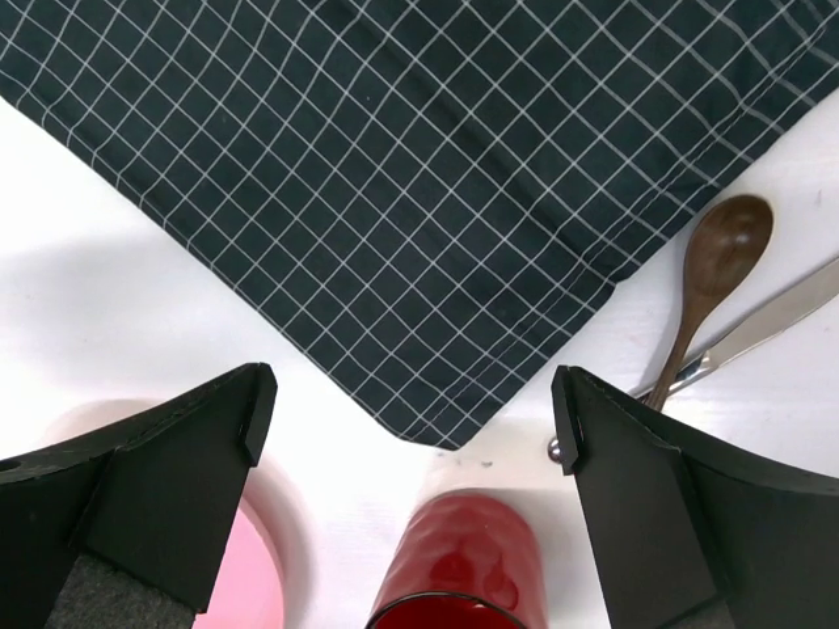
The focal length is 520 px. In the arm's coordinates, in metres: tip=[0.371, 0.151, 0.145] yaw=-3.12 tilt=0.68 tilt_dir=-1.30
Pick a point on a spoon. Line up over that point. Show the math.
Spoon: at (729, 239)
Going straight down, the gripper lands at: (467, 298)
Gap right in the image ~ 0.119 m
Gap up in the image ~ 0.033 m
Image right, in the arm's axes = (cos(yaw), sin(yaw)) = (cos(-3.12), sin(-3.12)) = (-1.000, -0.022)
Image up, in the arm's axes = (-sin(yaw), cos(yaw)) = (0.022, -1.000)
Move = gap right * image right + gap up * image up = 0.119 * (-1.000, -0.022) + 0.033 * (0.022, -1.000) = (-0.118, -0.036) m
Target = tip + move = (0.371, 0.151) + (-0.118, -0.036) = (0.253, 0.115) m
Length of the move = sqrt((-0.118)**2 + (-0.036)**2) = 0.123 m
Lined up before moving (within 0.02 m)? 0.123 >= 0.02, so no
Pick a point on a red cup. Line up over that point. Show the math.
Red cup: at (464, 570)
Going straight down, the gripper lands at: (467, 298)
Gap right in the image ~ 0.009 m
Gap up in the image ~ -0.114 m
Image right, in the arm's axes = (cos(yaw), sin(yaw)) = (cos(-3.12), sin(-3.12)) = (-1.000, -0.022)
Image up, in the arm's axes = (-sin(yaw), cos(yaw)) = (0.022, -1.000)
Move = gap right * image right + gap up * image up = 0.009 * (-1.000, -0.022) + (-0.114) * (0.022, -1.000) = (-0.012, 0.114) m
Target = tip + move = (0.371, 0.151) + (-0.012, 0.114) = (0.359, 0.265) m
Length of the move = sqrt((-0.012)**2 + 0.114**2) = 0.115 m
Lined up before moving (within 0.02 m)? 0.115 >= 0.02, so no
